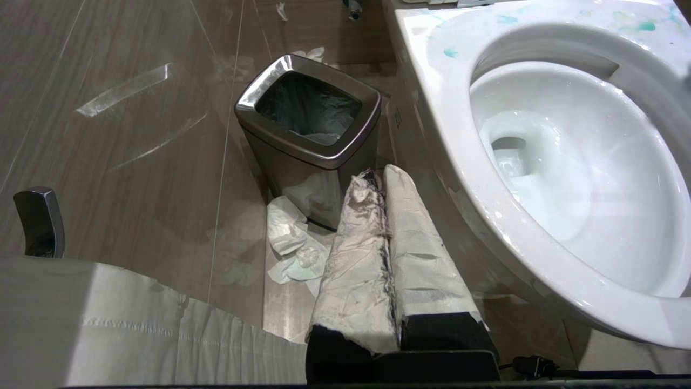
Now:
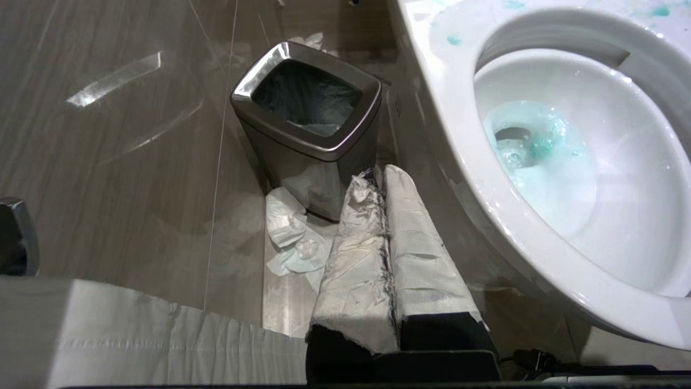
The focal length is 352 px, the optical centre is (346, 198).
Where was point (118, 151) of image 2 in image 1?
[129, 155]
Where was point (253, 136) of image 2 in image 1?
[256, 146]
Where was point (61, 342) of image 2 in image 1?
[84, 319]
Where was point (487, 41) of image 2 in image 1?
[482, 54]
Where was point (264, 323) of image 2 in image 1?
[265, 329]
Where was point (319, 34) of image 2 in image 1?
[321, 49]
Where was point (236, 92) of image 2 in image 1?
[240, 102]
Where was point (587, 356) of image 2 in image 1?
[586, 364]
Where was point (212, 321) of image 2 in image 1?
[217, 316]
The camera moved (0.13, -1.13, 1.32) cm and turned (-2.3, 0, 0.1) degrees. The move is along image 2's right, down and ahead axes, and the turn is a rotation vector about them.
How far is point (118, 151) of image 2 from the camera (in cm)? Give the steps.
In image 1: (129, 155)
Lens distortion: small
With the camera's turn undone = (129, 155) rotated by (2.3, 0, -0.1) degrees = (128, 141)
Disparity in x = 128 - 118 = 10 px
Pixels from centre = 128 - 346 = -218 px
Depth = (focal length * move right - pixels from centre * move ahead) / disparity = (352 * 0.13 - (-218) * 1.32) / 10 = (45.76 - (-287.76)) / 10 = 333.52 / 10 = 33.4 cm
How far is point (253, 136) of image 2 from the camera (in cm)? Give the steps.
In image 1: (256, 146)
Lens distortion: small
With the camera's turn undone = (256, 146) rotated by (2.3, 0, -0.1) degrees = (255, 132)
Disparity in y = 132 - 136 = -4 px, too small to triangulate
Estimated depth ~ 65.4 cm
